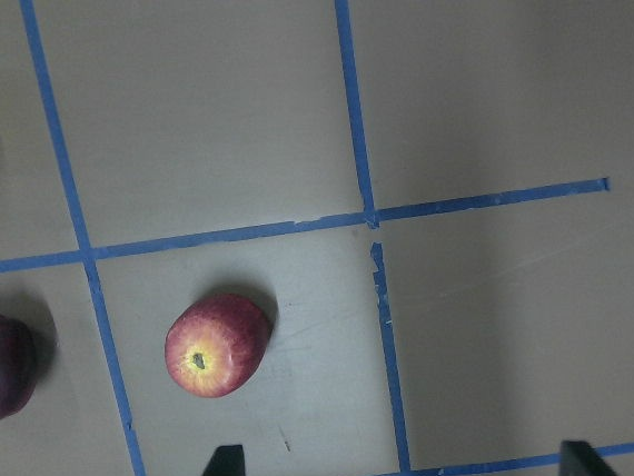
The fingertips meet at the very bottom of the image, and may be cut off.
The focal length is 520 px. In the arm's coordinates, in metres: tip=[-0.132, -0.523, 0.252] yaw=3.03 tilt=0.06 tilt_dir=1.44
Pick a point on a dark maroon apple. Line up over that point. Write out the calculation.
Dark maroon apple: at (18, 358)
Going straight down, the gripper lands at: (376, 279)
Error right in the picture: about -0.284 m
Error up in the picture: about -0.049 m
Picture right, in the arm's axes = (cos(yaw), sin(yaw)) = (cos(3.03), sin(3.03)) = (-0.994, 0.111)
Picture up, in the arm's axes = (-sin(yaw), cos(yaw)) = (-0.111, -0.994)
Move = error right * picture right + error up * picture up = -0.284 * (-0.994, 0.111) + (-0.049) * (-0.111, -0.994) = (0.288, 0.017) m
Goal = tip + move = (-0.132, -0.523) + (0.288, 0.017) = (0.156, -0.506) m
Length of the move = sqrt(0.288^2 + 0.017^2) = 0.289 m
Already lined up (within 0.02 m)? 0.289 >= 0.02, so no
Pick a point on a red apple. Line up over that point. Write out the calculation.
Red apple: at (216, 341)
Going straight down, the gripper lands at: (376, 279)
Error right in the picture: about -0.118 m
Error up in the picture: about -0.030 m
Picture right, in the arm's axes = (cos(yaw), sin(yaw)) = (cos(3.03), sin(3.03)) = (-0.994, 0.111)
Picture up, in the arm's axes = (-sin(yaw), cos(yaw)) = (-0.111, -0.994)
Move = error right * picture right + error up * picture up = -0.118 * (-0.994, 0.111) + (-0.030) * (-0.111, -0.994) = (0.121, 0.017) m
Goal = tip + move = (-0.132, -0.523) + (0.121, 0.017) = (-0.011, -0.506) m
Length of the move = sqrt(0.121^2 + 0.017^2) = 0.122 m
Already lined up (within 0.02 m)? 0.122 >= 0.02, so no
